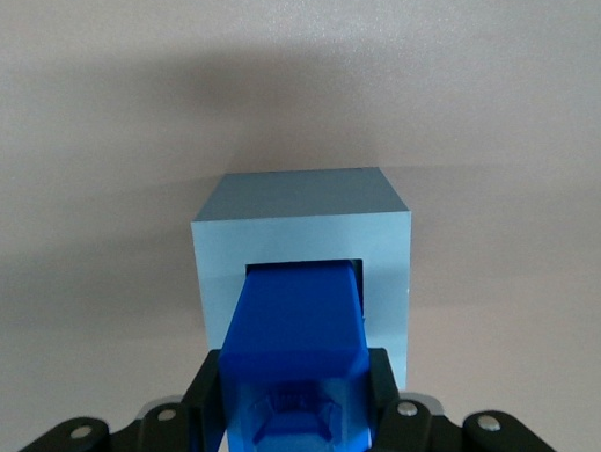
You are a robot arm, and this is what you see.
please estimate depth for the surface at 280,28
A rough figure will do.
23cm

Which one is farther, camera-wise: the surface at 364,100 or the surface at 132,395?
the surface at 132,395

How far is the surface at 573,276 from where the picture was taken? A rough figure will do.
27cm

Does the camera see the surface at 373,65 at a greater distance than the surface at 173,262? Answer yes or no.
no

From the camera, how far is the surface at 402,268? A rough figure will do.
19cm

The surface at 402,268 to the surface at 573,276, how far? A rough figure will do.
16cm

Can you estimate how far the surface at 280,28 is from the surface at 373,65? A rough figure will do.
5cm

